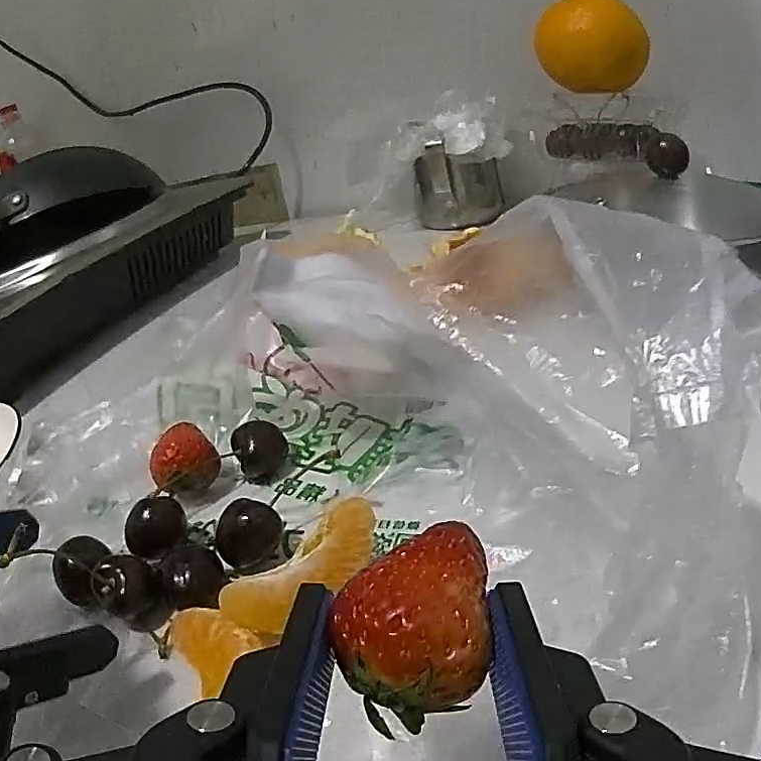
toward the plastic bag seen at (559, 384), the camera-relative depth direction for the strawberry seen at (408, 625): farther
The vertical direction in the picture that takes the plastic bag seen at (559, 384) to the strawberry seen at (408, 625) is down.
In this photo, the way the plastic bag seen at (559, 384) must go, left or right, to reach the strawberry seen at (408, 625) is left.
